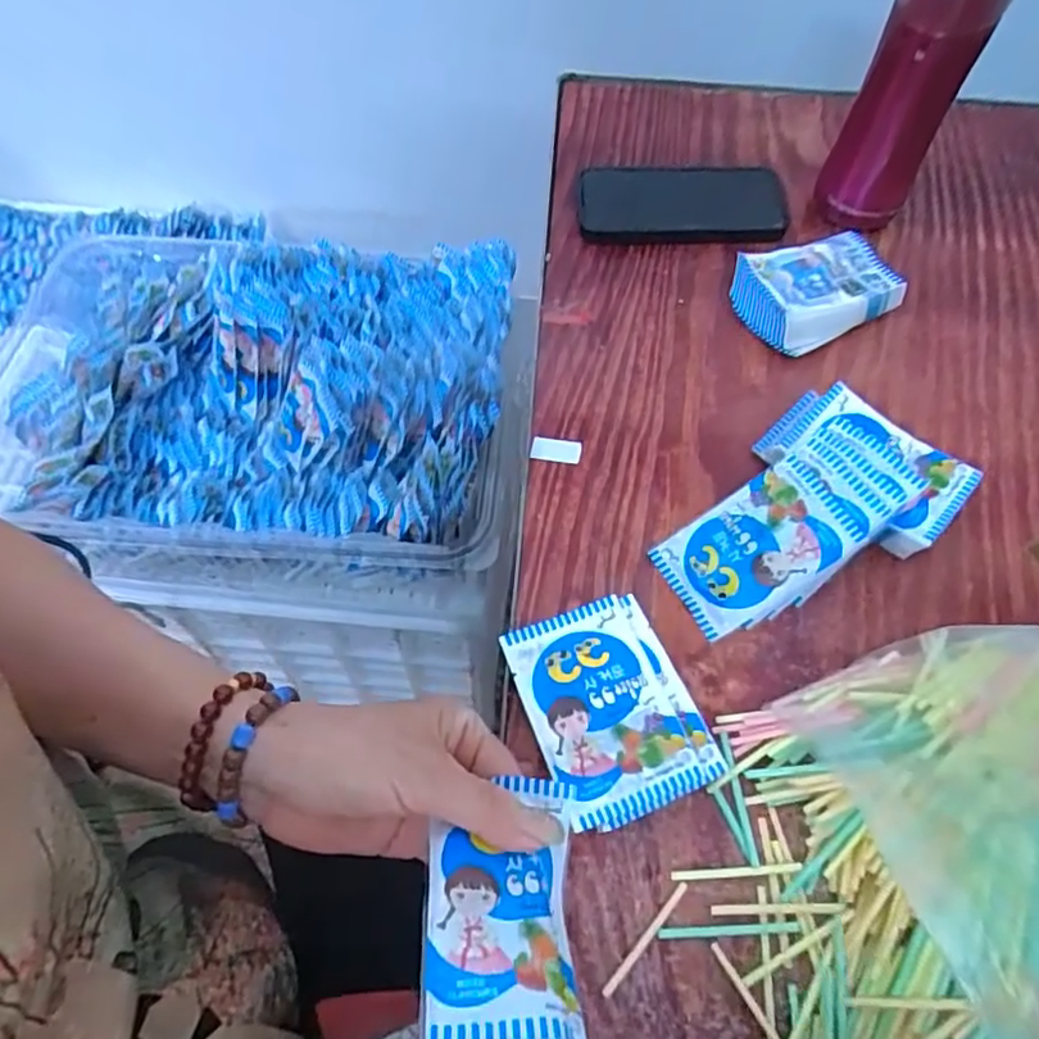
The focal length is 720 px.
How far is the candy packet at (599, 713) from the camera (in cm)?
36.9
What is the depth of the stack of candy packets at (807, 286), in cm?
53.3
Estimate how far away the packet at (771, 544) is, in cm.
41.8
